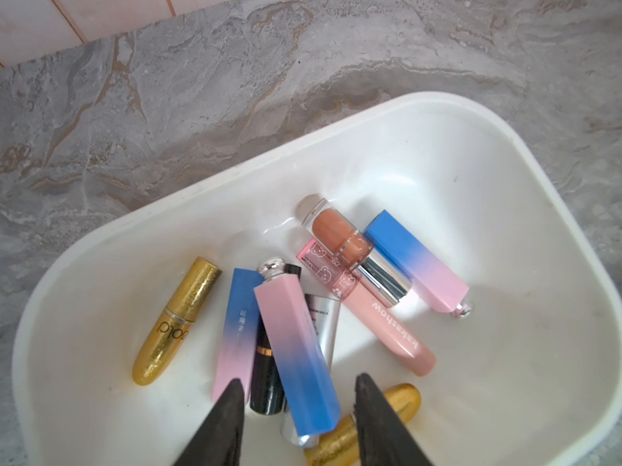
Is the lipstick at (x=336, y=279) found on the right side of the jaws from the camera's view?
yes
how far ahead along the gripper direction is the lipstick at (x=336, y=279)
6.8 centimeters
